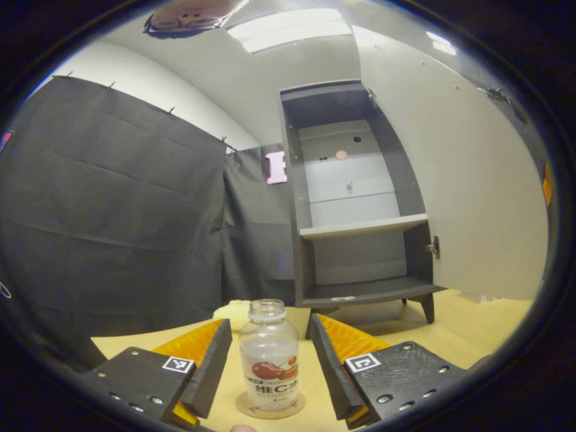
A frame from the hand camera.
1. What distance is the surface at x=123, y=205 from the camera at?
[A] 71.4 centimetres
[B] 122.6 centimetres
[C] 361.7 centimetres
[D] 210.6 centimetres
[A] 71.4 centimetres
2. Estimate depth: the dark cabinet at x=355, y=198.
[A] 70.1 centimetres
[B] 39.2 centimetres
[A] 70.1 centimetres
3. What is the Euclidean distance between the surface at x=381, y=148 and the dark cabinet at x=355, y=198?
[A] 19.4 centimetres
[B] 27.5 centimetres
[B] 27.5 centimetres
